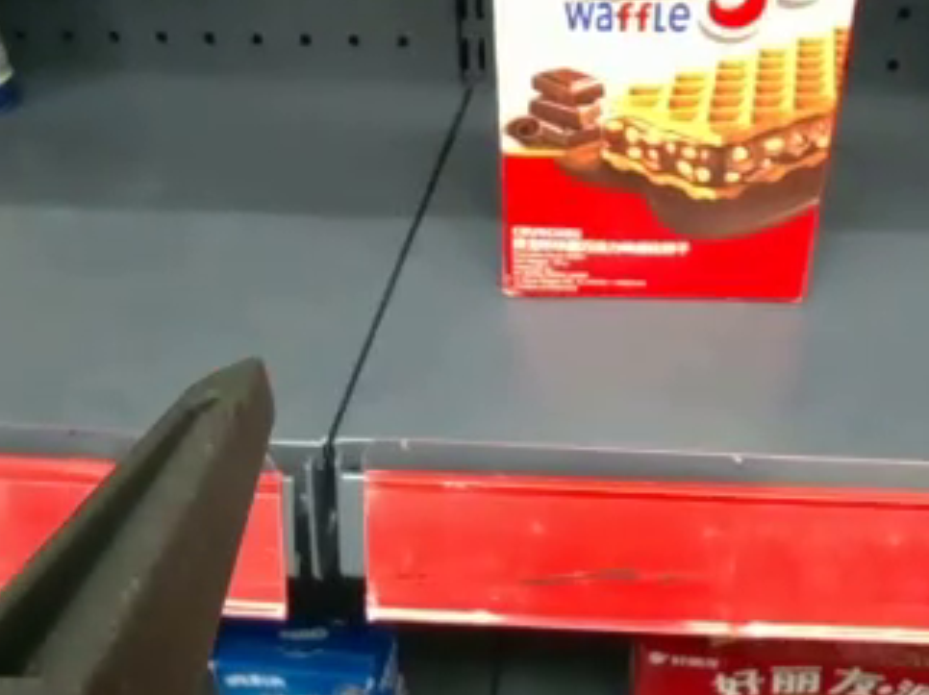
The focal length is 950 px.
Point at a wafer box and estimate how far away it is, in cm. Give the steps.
Pixel: (665, 93)
Opposite edges: (497, 103), (841, 103)
Size in the image = 841 - 497 = 344 px
Actual size ≈ 10.8 cm
Depth = focal length × actual size / size in the image = 950 × 10.8 / 344 = 29.8 cm
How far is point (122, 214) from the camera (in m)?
0.367
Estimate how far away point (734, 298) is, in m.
0.333
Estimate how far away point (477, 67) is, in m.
0.495
